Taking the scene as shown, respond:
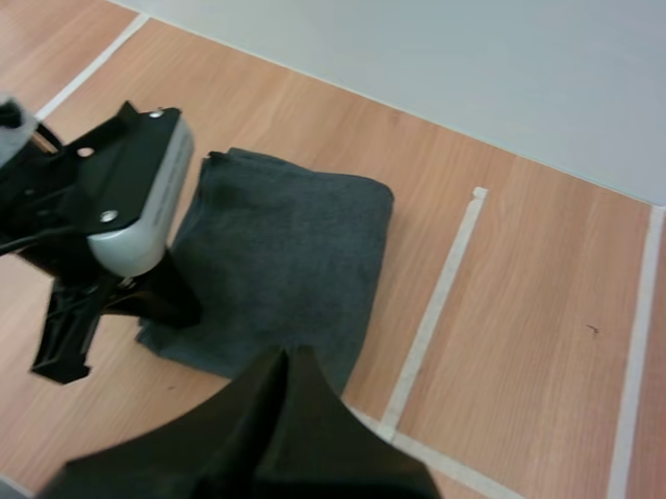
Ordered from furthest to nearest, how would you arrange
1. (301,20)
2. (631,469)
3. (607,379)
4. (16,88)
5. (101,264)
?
(16,88)
(301,20)
(607,379)
(631,469)
(101,264)

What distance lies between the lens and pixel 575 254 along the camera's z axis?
379 mm

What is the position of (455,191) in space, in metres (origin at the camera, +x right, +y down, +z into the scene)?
(0.118, -0.062, 0.405)

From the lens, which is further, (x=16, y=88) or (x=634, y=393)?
(x=16, y=88)

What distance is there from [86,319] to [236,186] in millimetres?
192

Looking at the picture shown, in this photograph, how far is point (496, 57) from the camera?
31.6cm

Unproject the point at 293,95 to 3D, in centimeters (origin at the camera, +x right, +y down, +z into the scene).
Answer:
(-4.9, -17.9, 45.3)

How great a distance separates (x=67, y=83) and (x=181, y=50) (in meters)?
0.132

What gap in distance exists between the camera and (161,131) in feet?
0.753

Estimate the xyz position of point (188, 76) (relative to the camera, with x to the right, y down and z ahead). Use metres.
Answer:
(-0.171, -0.204, 0.461)

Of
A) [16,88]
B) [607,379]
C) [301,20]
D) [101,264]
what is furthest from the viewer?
[16,88]

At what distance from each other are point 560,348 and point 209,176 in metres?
0.348

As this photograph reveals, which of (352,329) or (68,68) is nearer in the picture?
(352,329)

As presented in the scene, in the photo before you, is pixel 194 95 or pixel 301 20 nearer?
pixel 301 20

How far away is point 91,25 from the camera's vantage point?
19.37 inches

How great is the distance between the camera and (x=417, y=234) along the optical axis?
1.251ft

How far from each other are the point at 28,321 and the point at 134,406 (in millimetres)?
119

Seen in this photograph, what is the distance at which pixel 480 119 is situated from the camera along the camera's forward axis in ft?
1.196

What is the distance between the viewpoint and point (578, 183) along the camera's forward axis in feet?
1.358

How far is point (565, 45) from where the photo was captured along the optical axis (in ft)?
0.945

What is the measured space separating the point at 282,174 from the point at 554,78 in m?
0.243

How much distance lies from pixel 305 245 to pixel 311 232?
0.047ft

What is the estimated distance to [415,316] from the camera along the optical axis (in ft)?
1.128
